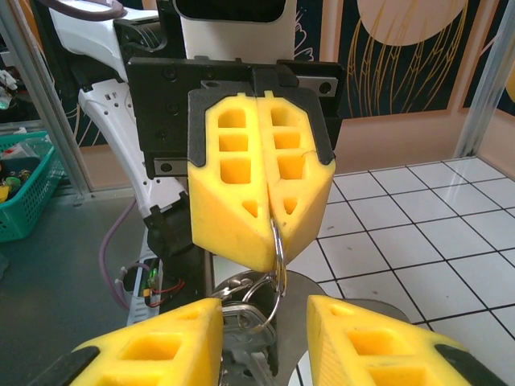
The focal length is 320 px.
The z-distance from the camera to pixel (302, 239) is 105 millimetres.
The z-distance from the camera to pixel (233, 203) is 97 millimetres.
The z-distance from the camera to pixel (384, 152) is 851 millimetres.
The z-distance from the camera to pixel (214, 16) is 134 millimetres.
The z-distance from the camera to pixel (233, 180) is 109 millimetres.
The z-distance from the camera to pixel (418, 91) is 773 millimetres.
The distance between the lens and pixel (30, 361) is 435 millimetres.
